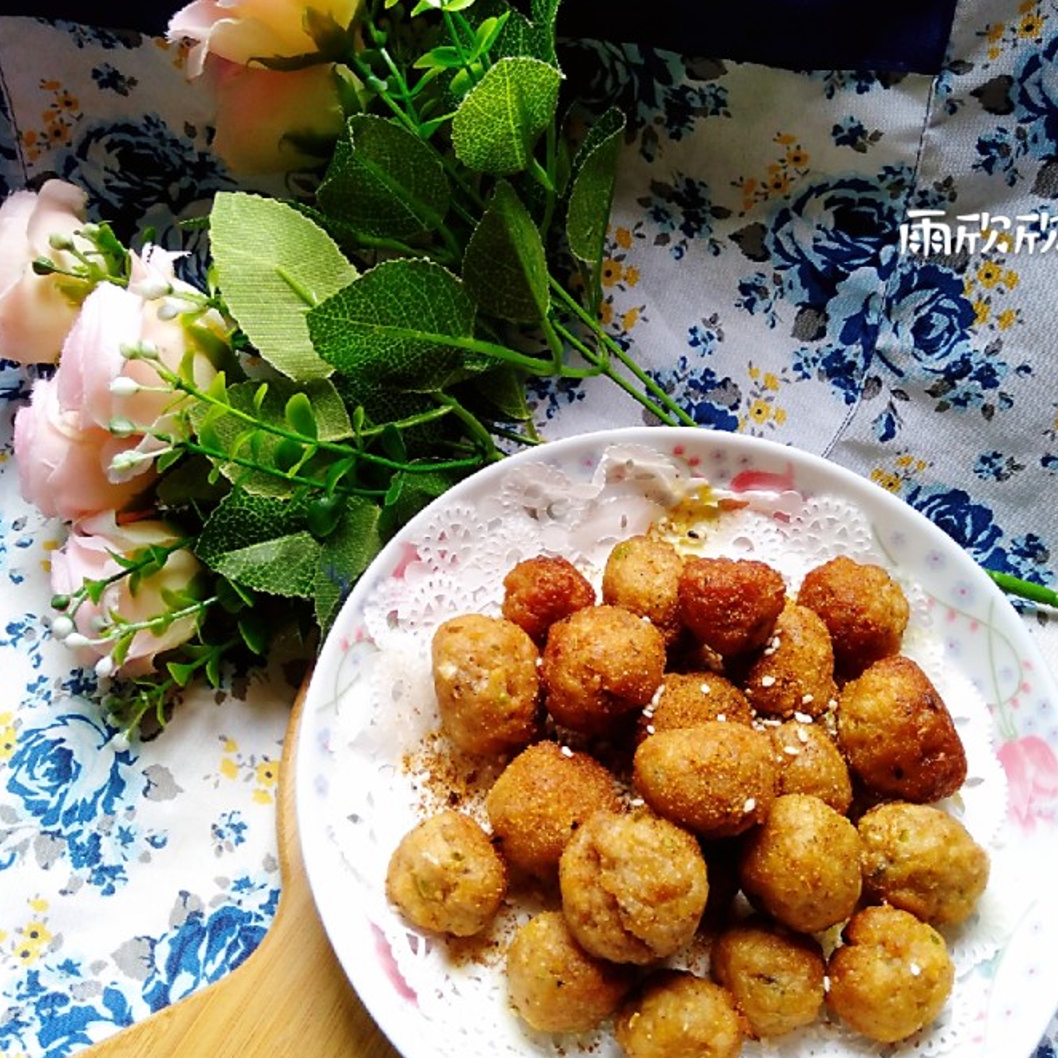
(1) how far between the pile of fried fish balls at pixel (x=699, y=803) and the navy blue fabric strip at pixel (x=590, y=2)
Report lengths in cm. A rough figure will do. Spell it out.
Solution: twenty-two centimetres
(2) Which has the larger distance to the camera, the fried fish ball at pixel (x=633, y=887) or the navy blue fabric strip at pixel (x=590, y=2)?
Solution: the navy blue fabric strip
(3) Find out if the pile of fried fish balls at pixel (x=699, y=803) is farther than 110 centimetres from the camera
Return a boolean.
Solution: false
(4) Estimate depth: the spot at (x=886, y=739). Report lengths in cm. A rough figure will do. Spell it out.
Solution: fifty-one centimetres
